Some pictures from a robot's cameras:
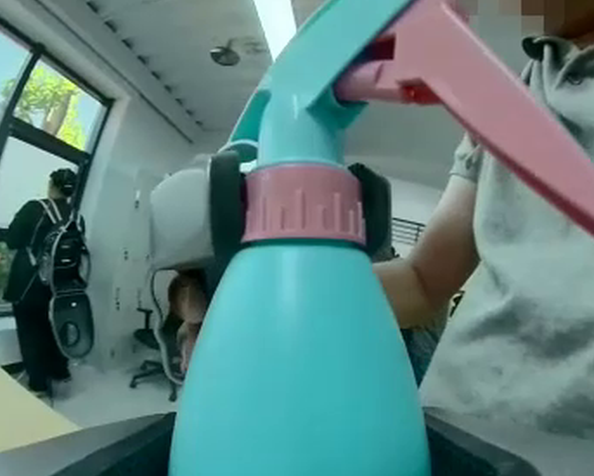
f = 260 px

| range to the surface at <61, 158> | 1.9 meters. |
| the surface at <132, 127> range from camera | 2.4 meters. |
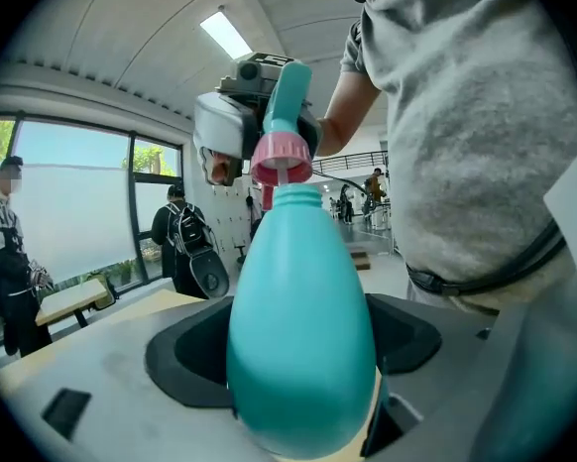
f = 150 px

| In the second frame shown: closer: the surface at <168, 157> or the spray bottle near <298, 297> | The spray bottle near <298, 297>. |
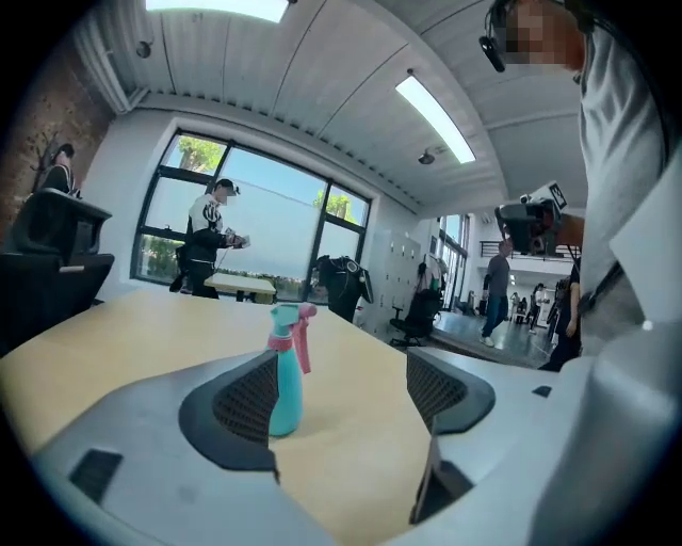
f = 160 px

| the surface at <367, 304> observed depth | 2.7 meters. |
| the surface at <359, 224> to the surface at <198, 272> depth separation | 2.1 meters. |
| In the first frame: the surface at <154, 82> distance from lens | 2.4 meters. |
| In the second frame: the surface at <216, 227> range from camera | 2.3 meters. |
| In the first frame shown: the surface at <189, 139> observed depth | 3.4 meters. |
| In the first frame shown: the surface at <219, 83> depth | 2.5 meters. |
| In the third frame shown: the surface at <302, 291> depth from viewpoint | 2.7 meters. |
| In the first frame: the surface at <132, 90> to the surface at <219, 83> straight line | 0.9 meters. |
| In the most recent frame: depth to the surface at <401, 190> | 3.1 meters. |
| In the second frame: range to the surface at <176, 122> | 1.8 meters. |
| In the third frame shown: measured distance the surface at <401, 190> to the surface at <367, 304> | 2.4 meters. |
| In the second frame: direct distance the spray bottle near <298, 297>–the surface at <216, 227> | 2.5 meters. |
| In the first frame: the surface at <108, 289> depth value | 2.0 meters. |
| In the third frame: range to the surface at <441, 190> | 2.6 meters. |
